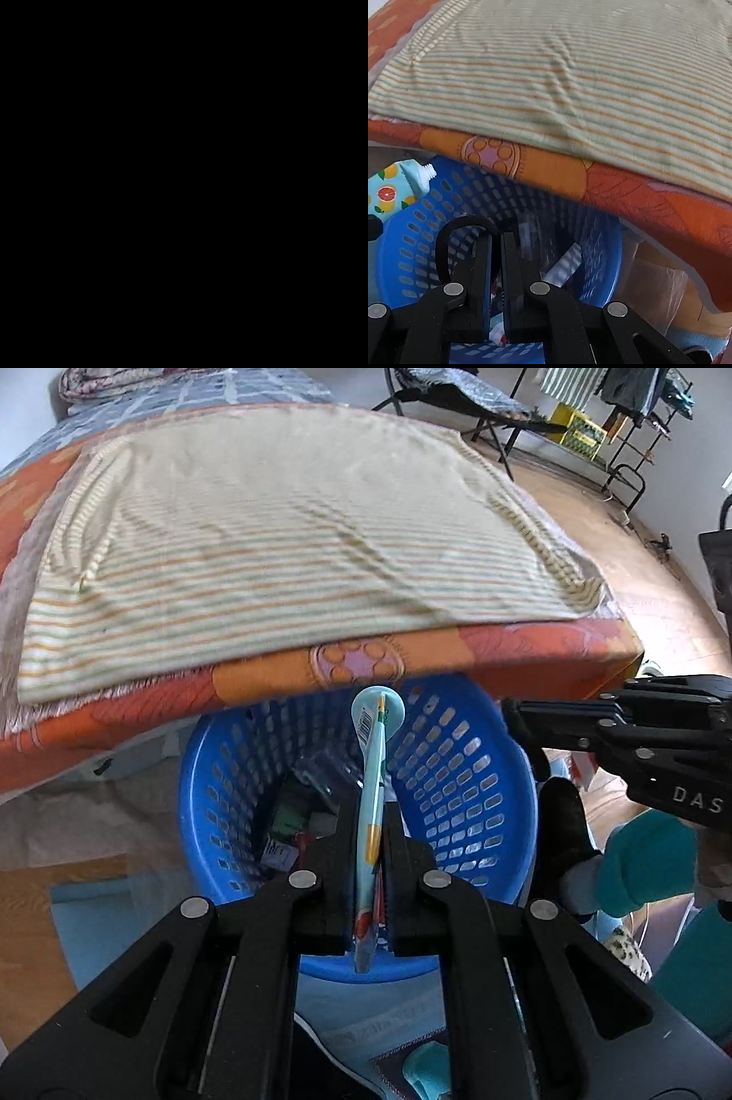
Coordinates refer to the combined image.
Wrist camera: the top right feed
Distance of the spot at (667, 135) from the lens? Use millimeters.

177 millimetres

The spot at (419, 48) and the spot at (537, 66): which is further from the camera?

The spot at (419, 48)

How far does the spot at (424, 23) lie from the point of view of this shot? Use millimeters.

335 millimetres

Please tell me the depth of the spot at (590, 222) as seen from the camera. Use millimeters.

273 millimetres

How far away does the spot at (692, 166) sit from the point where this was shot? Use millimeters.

164 millimetres

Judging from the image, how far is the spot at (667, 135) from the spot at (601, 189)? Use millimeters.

70 millimetres

